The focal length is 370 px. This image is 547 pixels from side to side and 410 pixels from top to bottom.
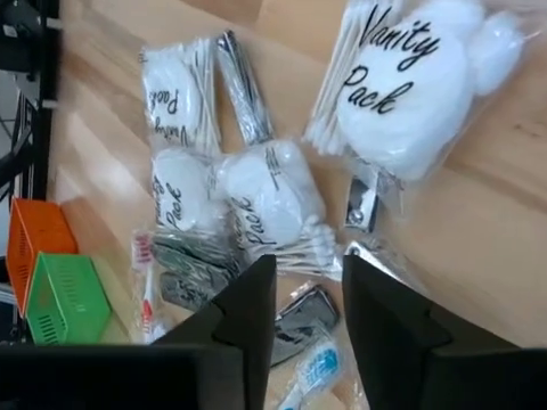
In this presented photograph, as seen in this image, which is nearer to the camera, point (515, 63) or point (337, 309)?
point (515, 63)

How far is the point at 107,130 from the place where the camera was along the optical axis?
41.6cm

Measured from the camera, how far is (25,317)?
0.526 meters

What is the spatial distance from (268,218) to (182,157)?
99 mm

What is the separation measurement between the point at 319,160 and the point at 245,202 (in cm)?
5.0

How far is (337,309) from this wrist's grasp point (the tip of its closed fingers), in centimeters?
12.2

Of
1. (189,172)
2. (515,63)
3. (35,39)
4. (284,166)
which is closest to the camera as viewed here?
(515,63)

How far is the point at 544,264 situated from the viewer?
14.7 centimetres

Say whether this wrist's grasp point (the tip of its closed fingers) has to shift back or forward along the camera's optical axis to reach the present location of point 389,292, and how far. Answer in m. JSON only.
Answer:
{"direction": "back", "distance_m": 0.030}

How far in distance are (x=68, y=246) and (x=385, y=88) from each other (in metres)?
0.490

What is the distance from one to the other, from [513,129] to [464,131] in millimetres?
19

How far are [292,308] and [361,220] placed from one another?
0.089 m

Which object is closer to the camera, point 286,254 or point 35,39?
point 286,254

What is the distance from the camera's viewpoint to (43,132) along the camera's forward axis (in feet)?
1.788

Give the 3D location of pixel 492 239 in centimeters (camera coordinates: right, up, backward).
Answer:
(9.5, -1.5, -15.9)

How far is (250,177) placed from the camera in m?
0.210

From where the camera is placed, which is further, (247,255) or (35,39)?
(35,39)

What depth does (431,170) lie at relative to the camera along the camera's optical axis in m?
0.156

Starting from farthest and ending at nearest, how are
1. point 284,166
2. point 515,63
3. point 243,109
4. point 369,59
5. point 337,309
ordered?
point 243,109, point 337,309, point 284,166, point 369,59, point 515,63

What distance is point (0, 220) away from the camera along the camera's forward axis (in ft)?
2.310

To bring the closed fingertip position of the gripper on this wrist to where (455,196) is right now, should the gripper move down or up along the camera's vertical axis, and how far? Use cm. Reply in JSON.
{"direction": "up", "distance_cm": 2.3}

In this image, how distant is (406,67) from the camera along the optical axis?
0.151 metres

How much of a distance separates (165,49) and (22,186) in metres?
0.457

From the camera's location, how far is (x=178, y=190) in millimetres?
274

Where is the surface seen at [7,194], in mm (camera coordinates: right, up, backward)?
(-505, 21, -699)

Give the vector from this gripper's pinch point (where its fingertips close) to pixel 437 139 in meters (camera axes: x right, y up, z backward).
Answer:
(0.054, 0.045, -0.037)

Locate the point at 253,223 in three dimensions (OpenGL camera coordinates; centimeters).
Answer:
(-1.2, -1.1, -22.4)
